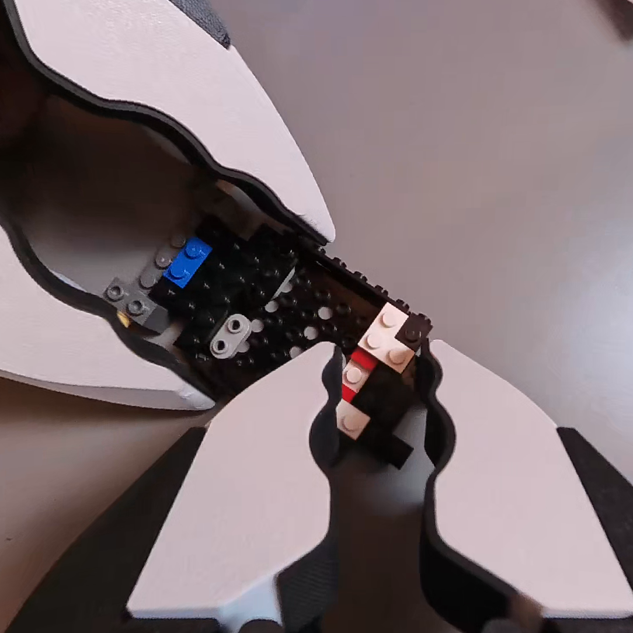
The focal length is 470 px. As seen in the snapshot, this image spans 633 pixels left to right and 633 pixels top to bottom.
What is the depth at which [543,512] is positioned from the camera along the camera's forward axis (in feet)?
0.223

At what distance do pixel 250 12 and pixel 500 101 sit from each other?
0.095 metres

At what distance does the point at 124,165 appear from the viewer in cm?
18.2

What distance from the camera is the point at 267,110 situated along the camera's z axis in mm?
129

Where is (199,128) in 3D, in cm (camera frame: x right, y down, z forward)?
(-2.6, -4.2, 12.3)

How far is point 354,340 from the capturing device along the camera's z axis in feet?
0.496

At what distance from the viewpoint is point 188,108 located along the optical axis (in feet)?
0.396

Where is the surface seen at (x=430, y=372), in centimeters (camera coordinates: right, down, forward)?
(3.0, 1.5, 11.6)

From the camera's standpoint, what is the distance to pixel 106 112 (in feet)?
0.394

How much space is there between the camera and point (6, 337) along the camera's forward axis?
11.8cm

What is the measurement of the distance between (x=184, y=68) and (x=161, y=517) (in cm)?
9.6

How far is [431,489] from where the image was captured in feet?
0.246

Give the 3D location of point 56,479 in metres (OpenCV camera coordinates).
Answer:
(-0.081, 0.054, 0.159)

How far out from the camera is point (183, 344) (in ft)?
0.514
